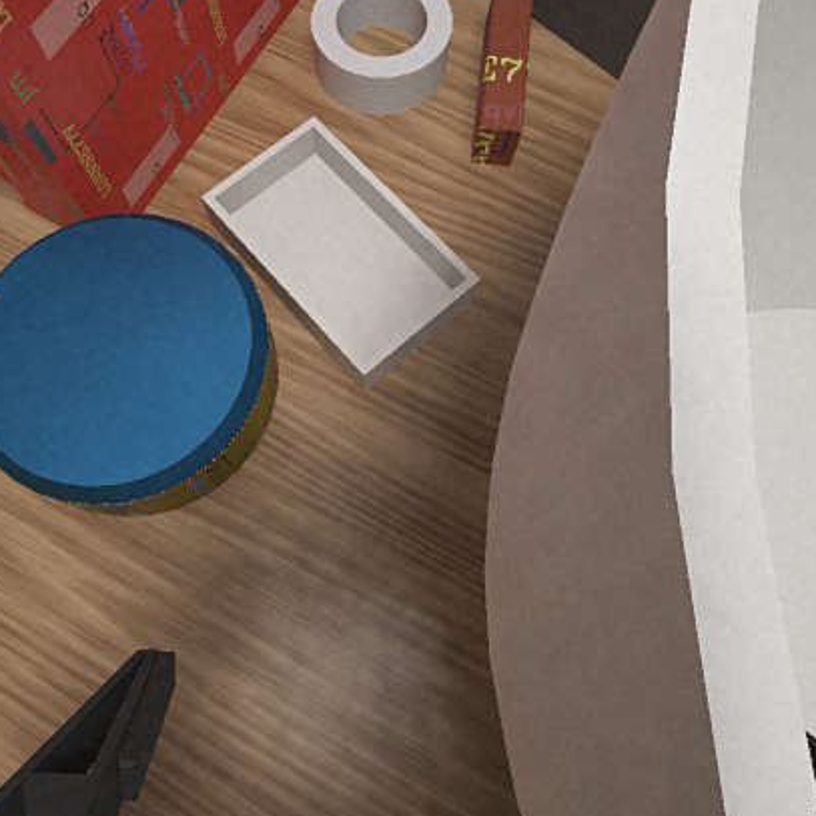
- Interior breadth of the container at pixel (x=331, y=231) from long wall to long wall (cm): 4.1
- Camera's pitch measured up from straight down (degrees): 16
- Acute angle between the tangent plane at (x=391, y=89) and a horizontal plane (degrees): 90
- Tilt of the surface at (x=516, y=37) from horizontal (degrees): 1
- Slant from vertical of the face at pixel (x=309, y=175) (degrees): 89
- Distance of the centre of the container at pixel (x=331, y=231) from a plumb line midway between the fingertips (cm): 11.8
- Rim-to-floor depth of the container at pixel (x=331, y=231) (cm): 1.5
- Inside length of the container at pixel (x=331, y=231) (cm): 7.3
